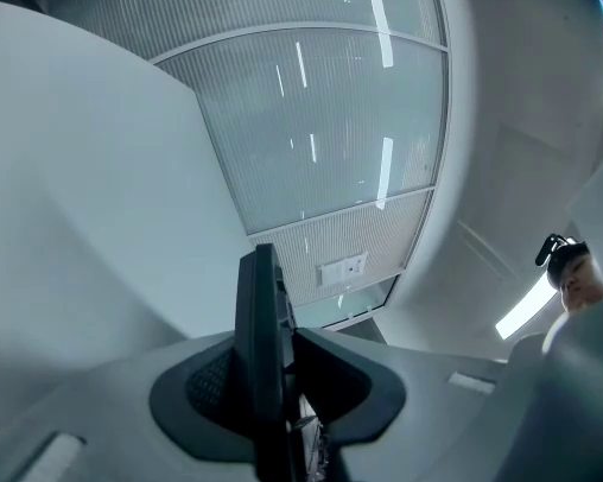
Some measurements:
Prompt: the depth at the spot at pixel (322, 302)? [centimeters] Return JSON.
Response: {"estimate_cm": 189.5}

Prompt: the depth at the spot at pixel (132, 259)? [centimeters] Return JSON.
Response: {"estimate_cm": 13.9}

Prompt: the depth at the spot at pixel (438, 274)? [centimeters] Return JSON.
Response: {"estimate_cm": 195.1}

